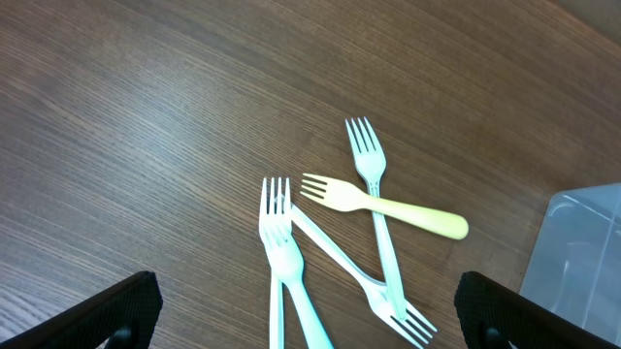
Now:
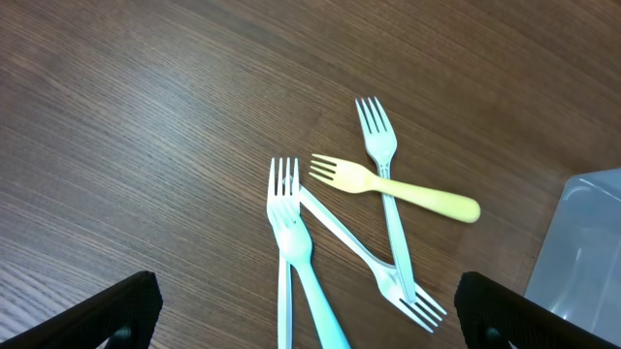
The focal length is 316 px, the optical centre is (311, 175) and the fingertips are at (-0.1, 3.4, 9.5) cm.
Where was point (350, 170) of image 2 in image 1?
[341, 188]
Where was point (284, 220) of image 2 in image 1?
[276, 239]
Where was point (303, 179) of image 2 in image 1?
[294, 198]
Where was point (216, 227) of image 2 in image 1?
[209, 246]
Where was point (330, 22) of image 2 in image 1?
[321, 46]
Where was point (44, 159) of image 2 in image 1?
[38, 180]
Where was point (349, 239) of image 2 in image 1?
[340, 257]
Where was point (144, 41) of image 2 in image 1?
[139, 64]
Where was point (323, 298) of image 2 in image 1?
[315, 316]
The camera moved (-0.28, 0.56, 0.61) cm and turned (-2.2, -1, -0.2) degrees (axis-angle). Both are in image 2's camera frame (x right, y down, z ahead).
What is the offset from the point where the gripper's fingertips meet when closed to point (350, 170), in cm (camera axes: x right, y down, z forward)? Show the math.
Match in image 1: (341, 188)
Lens distortion: small
With the camera's turn undone = (341, 188) rotated by (2.2, 1, 0.2) degrees = (347, 176)
Shift in y = 176 − 170 = 6 px, too small to triangulate
Depth ≈ 26.2 cm
Right of the camera = (x − centre x) × depth ÷ focal length = (350 − 311) × 26.2 ÷ 316 = 3.2 cm
Down from the camera = (y − centre y) × depth ÷ focal length = (170 − 175) × 26.2 ÷ 316 = -0.4 cm
Offset = (right, down, depth) − fingertips = (3.2, -0.4, 26.2) − (-0.1, 3.4, 9.5) = (3.3, -3.8, 16.7) cm
Is that point where the fingertips would close? no
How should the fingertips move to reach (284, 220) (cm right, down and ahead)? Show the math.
Match in image 1: (276, 239)
Lens distortion: small
With the camera's turn undone = (276, 239) rotated by (2.2, 1, 0.2) degrees = (282, 226)
Shift in y = 226 − 220 = 6 px, too small to triangulate
Depth ≈ 24.9 cm
Right of the camera = (x − centre x) × depth ÷ focal length = (284 − 311) × 24.9 ÷ 316 = -2.1 cm
Down from the camera = (y − centre y) × depth ÷ focal length = (220 − 175) × 24.9 ÷ 316 = 3.5 cm
Offset = (right, down, depth) − fingertips = (-2.1, 3.5, 24.9) − (-0.1, 3.4, 9.5) = (-2.0, 0.1, 15.4) cm
Is that point where the fingertips would close? no
